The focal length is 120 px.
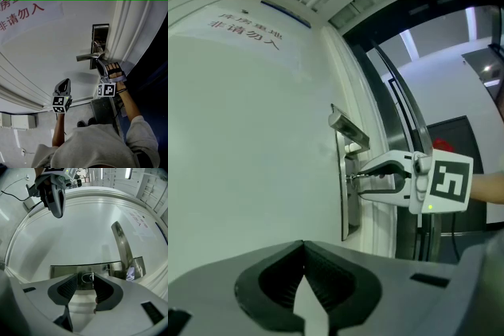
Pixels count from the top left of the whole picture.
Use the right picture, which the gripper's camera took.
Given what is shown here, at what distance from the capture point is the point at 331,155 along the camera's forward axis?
25.9cm

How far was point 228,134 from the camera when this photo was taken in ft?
0.359

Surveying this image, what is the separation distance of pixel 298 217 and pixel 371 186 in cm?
22.0

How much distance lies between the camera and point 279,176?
0.505 feet

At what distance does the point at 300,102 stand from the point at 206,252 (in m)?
0.284

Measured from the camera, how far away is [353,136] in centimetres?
21.6

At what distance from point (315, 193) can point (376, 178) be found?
0.668 ft

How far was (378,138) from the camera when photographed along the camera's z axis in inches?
15.80

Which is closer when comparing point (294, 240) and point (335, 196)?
point (294, 240)

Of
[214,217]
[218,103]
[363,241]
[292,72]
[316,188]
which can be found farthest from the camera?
[363,241]

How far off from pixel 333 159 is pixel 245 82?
0.221m

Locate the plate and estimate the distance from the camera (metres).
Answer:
[346,214], 0.252 metres

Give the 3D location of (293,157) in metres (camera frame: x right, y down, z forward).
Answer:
(-0.066, -0.018, 0.181)

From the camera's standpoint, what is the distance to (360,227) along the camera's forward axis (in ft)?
0.958

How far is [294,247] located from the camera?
0.082 meters

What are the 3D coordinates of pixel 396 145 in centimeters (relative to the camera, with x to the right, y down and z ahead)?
(30.1, -11.4, 59.9)

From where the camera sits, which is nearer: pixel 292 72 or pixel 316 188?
pixel 316 188

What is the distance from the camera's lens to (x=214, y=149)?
0.093 metres
